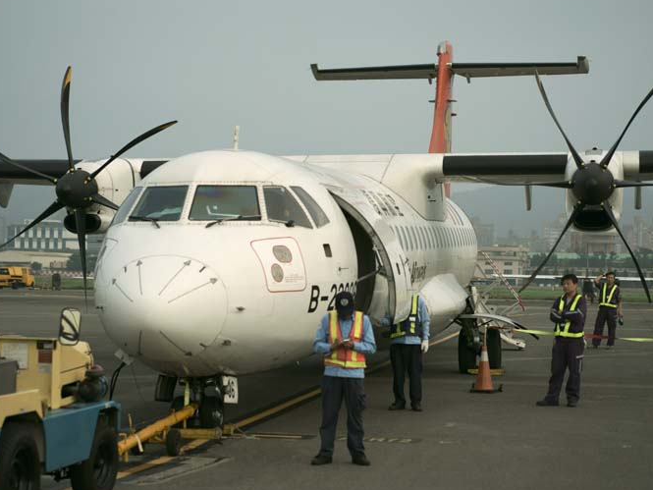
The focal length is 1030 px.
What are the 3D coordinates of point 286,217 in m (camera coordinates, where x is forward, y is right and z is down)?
(11.14, -0.44, -0.30)

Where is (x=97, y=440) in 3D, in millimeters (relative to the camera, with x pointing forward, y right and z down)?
(7863, -1767, 1509)

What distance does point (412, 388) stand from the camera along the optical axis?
1309cm

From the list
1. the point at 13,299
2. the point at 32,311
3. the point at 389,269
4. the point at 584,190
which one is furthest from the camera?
the point at 13,299

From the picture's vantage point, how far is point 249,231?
34.3 feet

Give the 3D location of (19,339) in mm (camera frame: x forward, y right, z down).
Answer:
(7904, -2385, 731)

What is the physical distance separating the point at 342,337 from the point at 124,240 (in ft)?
7.91

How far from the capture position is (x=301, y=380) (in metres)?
16.3

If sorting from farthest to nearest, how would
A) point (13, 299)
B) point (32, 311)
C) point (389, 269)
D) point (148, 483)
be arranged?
1. point (13, 299)
2. point (32, 311)
3. point (389, 269)
4. point (148, 483)

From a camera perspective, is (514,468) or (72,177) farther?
(72,177)

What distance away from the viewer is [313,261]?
1104cm

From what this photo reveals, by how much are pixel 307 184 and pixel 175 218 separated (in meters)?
1.99

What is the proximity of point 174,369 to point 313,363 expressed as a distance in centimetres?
892

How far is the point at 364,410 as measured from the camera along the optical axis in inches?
518

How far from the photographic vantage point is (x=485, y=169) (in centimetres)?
1834

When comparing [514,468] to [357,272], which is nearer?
[514,468]

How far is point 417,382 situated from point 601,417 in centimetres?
229

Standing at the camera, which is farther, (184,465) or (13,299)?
(13,299)

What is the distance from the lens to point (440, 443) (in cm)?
1067

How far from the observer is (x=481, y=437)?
435 inches

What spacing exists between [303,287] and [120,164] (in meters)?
7.91

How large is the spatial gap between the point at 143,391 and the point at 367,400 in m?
3.33

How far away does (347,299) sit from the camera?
9.80 m
